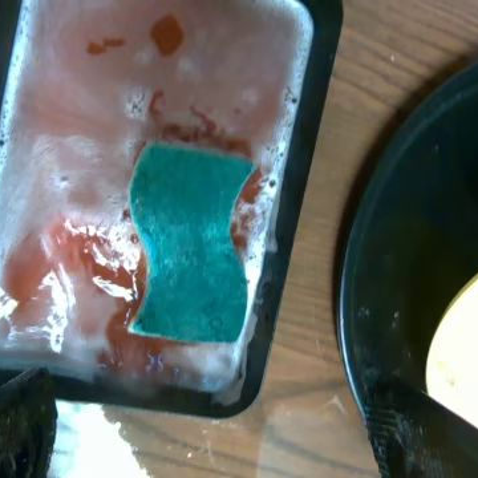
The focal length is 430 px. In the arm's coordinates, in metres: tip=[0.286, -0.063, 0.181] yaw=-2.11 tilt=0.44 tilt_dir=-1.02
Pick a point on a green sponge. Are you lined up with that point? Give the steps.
Green sponge: at (189, 246)
Where the gripper would land: (150, 273)
Offset right in the picture ≈ 0.024 m
Offset up in the picture ≈ 0.017 m
Picture right, in the arm's axes = (cos(yaw), sin(yaw)) = (cos(-2.11), sin(-2.11)) = (-0.513, -0.858)
Picture up, in the arm's axes = (-sin(yaw), cos(yaw)) = (0.858, -0.513)
Move = offset right · picture right + offset up · picture up = 0.024 · (-0.513, -0.858) + 0.017 · (0.858, -0.513) = (0.002, -0.029) m
Target = tip + move = (0.286, -0.063) + (0.002, -0.029) = (0.288, -0.092) m
Distance to move = √(0.002² + (-0.029)²) = 0.029 m
Lined up (within 0.02 m)? 0.029 ≥ 0.02, so no
